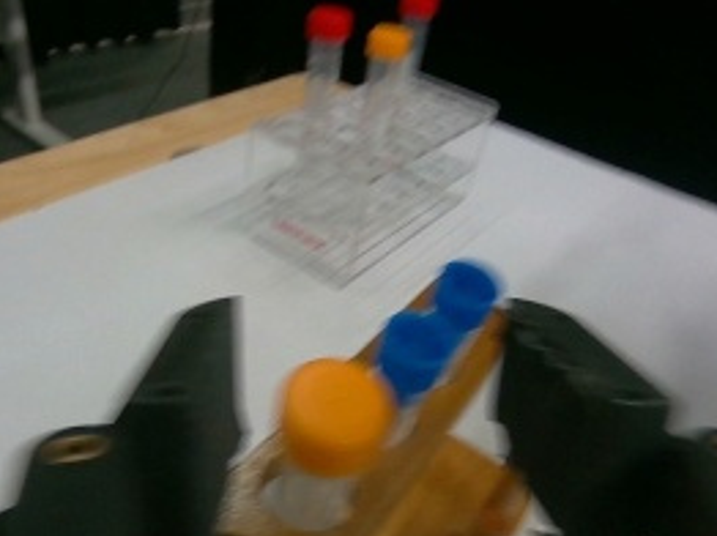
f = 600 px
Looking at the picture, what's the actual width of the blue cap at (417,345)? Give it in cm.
1.3

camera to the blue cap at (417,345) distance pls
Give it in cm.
13.1

